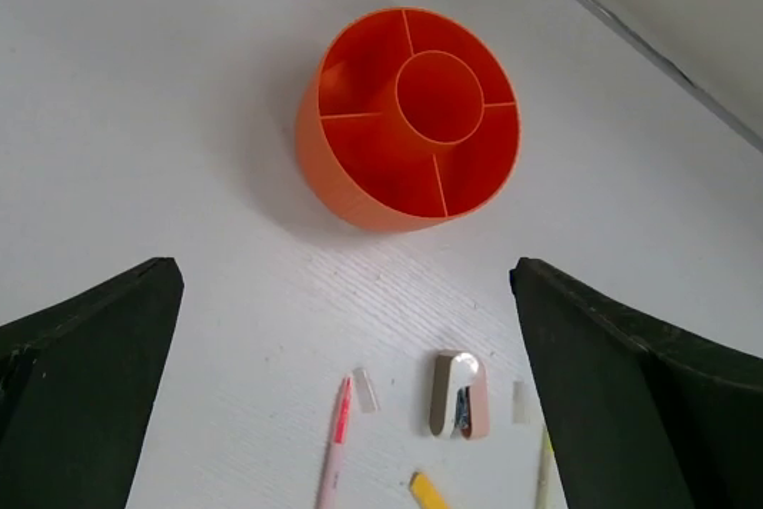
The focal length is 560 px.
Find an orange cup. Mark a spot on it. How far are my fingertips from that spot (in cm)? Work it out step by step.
Where the fingertips would meet: at (346, 269), depth ≈ 14.9 cm
Orange cup: at (407, 132), depth ≈ 34.1 cm
Forward = object depth − fingertip depth = 34.1 − 14.9 = 19.2 cm
Right of the fingertips ≈ 3.0 cm
Down from the fingertips ≈ -6.2 cm
Total distance = √(forward² + right² + down²) = √(19.2² + 3.0² + (-6.2)²) = 20.4 cm
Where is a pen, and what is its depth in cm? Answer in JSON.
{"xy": [340, 418], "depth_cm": 40.4}
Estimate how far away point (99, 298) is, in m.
0.11
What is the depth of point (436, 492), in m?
0.42
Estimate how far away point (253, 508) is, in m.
0.38
